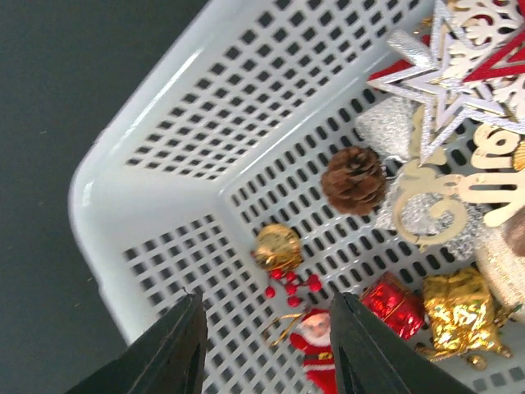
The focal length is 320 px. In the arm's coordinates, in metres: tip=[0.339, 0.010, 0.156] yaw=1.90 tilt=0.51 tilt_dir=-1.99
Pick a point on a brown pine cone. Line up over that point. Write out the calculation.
Brown pine cone: pixel (353, 182)
Spot straight below the gripper: (345, 224)
Offset right in the image: about 0.009 m
Offset up in the image: about 0.032 m
Image right, in the arm's axes = (cos(yaw), sin(yaw)) = (cos(1.90), sin(1.90)) = (-0.323, 0.946)
Image up, in the arm's axes = (-sin(yaw), cos(yaw)) = (-0.946, -0.323)
Move = offset right * image right + offset up * image up = 0.009 * (-0.323, 0.946) + 0.032 * (-0.946, -0.323) = (-0.033, -0.002) m
New position = tip + move = (0.339, 0.010) + (-0.033, -0.002) = (0.306, 0.008) m
Length of the move = sqrt((-0.033)^2 + (-0.002)^2) = 0.033 m
Already lined up (within 0.02 m)? 0.033 >= 0.02, so no
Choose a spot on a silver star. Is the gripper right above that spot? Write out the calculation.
Silver star: pixel (449, 102)
Spot straight below the gripper: (345, 224)
Offset right in the image: about 0.058 m
Offset up in the image: about 0.076 m
Image right, in the arm's axes = (cos(yaw), sin(yaw)) = (cos(1.90), sin(1.90)) = (-0.323, 0.946)
Image up, in the arm's axes = (-sin(yaw), cos(yaw)) = (-0.946, -0.323)
Move = offset right * image right + offset up * image up = 0.058 * (-0.323, 0.946) + 0.076 * (-0.946, -0.323) = (-0.091, 0.030) m
New position = tip + move = (0.339, 0.010) + (-0.091, 0.030) = (0.248, 0.040) m
Length of the move = sqrt((-0.091)^2 + 0.030^2) = 0.096 m
Lined up (within 0.02 m)? 0.096 >= 0.02, so no
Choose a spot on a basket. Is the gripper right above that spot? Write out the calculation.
Basket: pixel (216, 152)
Spot straight below the gripper: (345, 224)
Offset right in the image: about -0.081 m
Offset up in the image: about 0.051 m
Image right, in the arm's axes = (cos(yaw), sin(yaw)) = (cos(1.90), sin(1.90)) = (-0.323, 0.946)
Image up, in the arm's axes = (-sin(yaw), cos(yaw)) = (-0.946, -0.323)
Move = offset right * image right + offset up * image up = -0.081 * (-0.323, 0.946) + 0.051 * (-0.946, -0.323) = (-0.022, -0.093) m
New position = tip + move = (0.339, 0.010) + (-0.022, -0.093) = (0.317, -0.083) m
Length of the move = sqrt((-0.022)^2 + (-0.093)^2) = 0.096 m
Lined up (within 0.02 m)? 0.096 >= 0.02, so no
